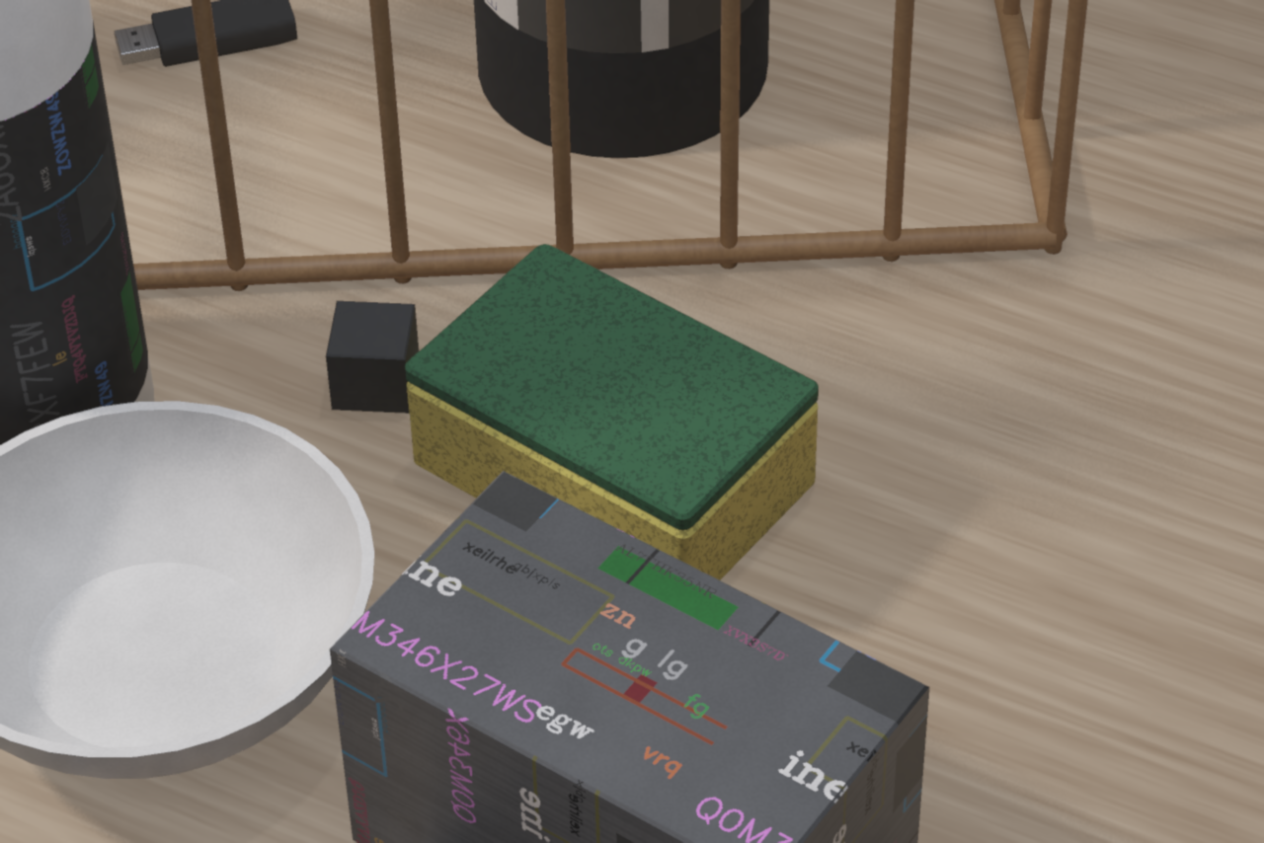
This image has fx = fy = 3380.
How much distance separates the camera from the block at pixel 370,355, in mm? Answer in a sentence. I'd estimate 906 mm.
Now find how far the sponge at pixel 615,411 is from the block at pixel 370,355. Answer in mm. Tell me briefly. Estimated: 78 mm.
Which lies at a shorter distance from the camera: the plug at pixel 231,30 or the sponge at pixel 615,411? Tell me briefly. The sponge, it seems.
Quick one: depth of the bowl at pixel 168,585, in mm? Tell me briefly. Roughly 873 mm from the viewpoint.
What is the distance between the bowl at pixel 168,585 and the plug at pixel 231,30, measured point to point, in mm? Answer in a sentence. I'd say 218 mm.
